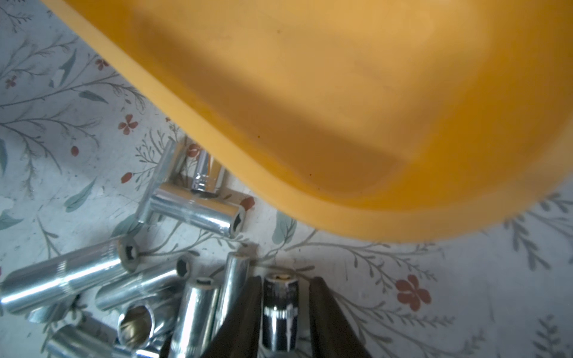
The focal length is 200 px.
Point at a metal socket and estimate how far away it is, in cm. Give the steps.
Position in the image: (116, 262)
Edges: (62, 255), (75, 294)
Span in the image = sqrt((75 - 62)**2 + (294 - 255)**2) = 41 px
True span ~ 1.9 cm
Depth = focal length * true span / span in the image = 200 * 1.9 / 41 = 9.3 cm
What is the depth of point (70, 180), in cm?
13.7
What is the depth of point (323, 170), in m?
0.111
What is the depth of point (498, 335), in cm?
8.7
